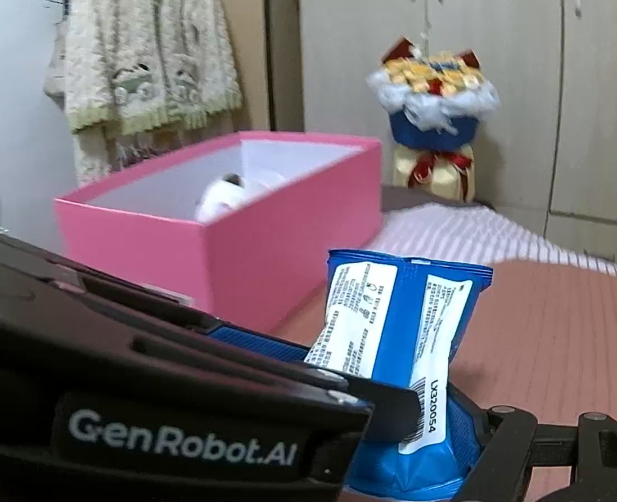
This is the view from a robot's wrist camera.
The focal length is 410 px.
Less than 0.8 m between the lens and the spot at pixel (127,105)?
no
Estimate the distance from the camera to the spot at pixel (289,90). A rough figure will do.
1.37 m
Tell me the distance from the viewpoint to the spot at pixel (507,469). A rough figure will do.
0.06 m
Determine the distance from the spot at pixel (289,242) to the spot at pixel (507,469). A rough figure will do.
0.27 m
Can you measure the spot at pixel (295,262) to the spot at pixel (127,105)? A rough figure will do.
0.95 m
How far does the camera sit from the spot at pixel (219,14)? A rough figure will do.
1.17 m
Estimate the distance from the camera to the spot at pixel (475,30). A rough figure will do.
0.91 m
